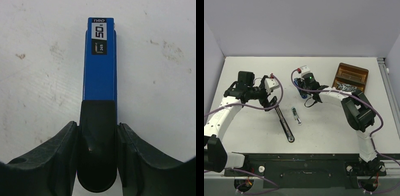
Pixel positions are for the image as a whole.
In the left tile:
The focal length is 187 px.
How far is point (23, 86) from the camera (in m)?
0.196
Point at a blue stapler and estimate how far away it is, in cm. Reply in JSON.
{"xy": [99, 64], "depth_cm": 14.9}
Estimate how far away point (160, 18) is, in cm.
20.0
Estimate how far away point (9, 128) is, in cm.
19.2
